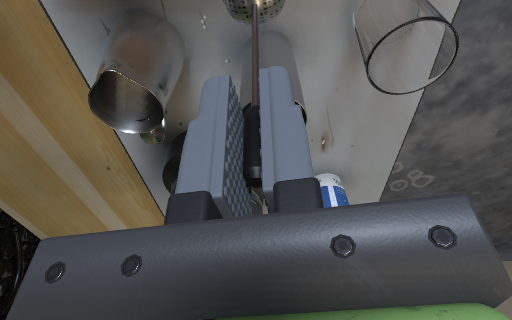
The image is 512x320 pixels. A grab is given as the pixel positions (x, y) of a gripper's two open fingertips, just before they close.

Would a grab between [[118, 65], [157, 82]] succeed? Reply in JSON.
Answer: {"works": false, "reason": "too_narrow"}

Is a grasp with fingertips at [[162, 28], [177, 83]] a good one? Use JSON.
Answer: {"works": false, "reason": "finger_hits_object"}

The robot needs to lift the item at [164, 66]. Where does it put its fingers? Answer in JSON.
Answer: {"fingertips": [[95, 50], [181, 84]]}

